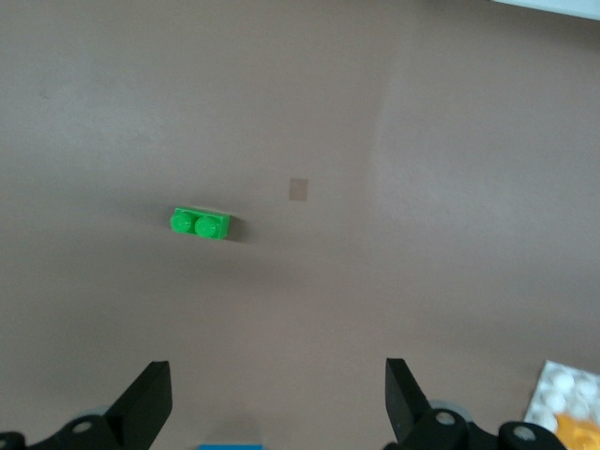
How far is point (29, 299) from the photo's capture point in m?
0.527

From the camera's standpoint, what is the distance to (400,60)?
1.521ft

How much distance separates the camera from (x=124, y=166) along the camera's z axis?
19.64 inches

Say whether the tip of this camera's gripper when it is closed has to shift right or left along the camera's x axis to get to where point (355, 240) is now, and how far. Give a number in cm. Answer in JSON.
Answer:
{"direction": "right", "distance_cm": 8.2}

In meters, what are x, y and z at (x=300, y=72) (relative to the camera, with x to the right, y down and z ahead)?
(-0.003, -0.204, 0.472)

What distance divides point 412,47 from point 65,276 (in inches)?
22.54

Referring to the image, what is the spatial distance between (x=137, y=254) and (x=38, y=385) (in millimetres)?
259

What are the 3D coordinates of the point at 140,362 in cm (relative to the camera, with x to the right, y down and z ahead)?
(-23.8, 19.5, 52.9)

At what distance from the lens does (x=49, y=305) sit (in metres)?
0.527

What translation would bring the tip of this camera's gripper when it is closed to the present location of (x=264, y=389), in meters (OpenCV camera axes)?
(-0.045, 0.169, 0.358)

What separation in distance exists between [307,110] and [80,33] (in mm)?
323

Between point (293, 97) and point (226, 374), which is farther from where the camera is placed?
point (226, 374)

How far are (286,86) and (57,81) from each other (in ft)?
1.029

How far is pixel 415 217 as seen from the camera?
1.591 ft

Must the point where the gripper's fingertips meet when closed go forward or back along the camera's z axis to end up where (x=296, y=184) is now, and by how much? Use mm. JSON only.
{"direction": "forward", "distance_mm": 325}

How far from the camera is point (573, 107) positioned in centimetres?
45.8

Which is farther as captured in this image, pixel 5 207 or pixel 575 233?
pixel 5 207

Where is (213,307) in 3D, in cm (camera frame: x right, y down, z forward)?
(-12.7, 11.2, 51.4)

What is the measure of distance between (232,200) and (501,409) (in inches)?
18.74

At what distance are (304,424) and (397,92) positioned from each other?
48.0cm

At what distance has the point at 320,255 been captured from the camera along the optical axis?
1.633 feet

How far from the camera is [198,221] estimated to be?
452 mm

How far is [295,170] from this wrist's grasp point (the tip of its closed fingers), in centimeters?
35.2

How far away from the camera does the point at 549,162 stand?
0.467 metres
